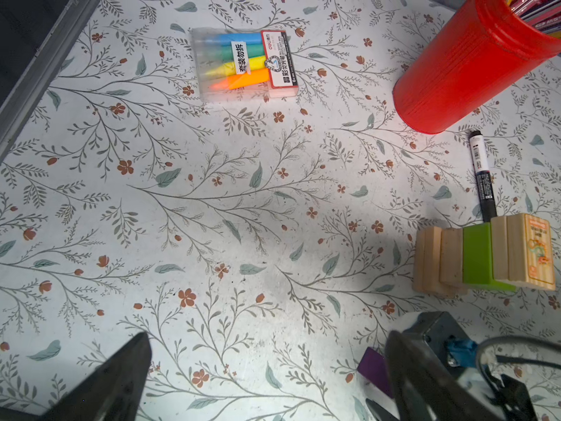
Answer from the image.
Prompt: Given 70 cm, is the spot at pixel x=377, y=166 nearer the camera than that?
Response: yes

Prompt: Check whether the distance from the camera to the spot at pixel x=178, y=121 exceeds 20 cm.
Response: yes

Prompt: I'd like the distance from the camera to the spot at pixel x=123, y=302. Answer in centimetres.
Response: about 24.6 cm

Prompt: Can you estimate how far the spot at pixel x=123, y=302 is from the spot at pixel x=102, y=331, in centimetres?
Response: about 3.1 cm

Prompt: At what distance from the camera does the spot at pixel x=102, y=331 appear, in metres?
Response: about 0.236 m

